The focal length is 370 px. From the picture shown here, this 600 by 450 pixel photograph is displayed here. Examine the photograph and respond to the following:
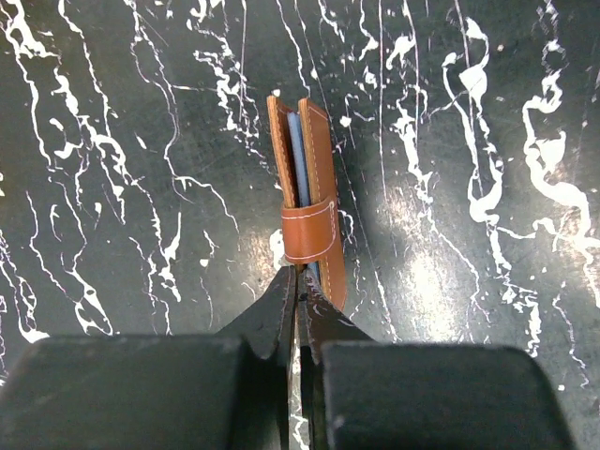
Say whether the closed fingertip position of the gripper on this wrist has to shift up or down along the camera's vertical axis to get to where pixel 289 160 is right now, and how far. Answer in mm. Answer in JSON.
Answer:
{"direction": "up", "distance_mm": 45}

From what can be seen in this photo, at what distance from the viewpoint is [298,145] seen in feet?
0.462

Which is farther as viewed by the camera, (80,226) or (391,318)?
(80,226)

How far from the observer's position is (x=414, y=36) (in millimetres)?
221

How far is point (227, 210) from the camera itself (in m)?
0.252

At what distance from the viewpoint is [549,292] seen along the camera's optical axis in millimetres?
225

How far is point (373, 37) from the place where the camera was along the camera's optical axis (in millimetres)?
224

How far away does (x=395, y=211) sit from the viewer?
0.769ft

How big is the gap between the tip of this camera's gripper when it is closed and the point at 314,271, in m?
0.008

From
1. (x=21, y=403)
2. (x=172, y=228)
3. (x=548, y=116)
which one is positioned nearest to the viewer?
(x=21, y=403)

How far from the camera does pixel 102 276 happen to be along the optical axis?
0.898ft

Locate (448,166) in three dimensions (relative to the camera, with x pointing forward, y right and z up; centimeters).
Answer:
(22.6, 9.1, 3.9)

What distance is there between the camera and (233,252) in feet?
0.836

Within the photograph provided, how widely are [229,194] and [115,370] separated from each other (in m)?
0.224

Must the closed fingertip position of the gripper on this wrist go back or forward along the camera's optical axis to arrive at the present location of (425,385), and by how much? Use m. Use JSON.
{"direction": "back", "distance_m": 0.114}

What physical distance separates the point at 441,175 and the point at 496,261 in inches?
2.52

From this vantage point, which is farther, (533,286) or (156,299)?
(156,299)

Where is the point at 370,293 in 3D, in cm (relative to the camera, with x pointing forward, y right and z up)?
(24.3, 4.6, -4.4)

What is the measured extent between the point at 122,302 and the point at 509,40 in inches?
12.29

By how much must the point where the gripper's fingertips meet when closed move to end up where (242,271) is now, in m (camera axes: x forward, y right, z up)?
(0.106, -0.039, -0.011)

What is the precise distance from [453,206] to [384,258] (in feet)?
0.176

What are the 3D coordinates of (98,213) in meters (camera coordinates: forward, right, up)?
(0.268, -0.150, 0.011)

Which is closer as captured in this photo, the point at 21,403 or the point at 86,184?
the point at 21,403

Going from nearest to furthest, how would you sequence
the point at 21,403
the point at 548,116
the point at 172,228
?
1. the point at 21,403
2. the point at 548,116
3. the point at 172,228

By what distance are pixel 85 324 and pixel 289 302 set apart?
0.244m

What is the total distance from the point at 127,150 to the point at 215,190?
7.2 cm

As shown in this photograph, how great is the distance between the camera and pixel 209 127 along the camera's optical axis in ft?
0.812
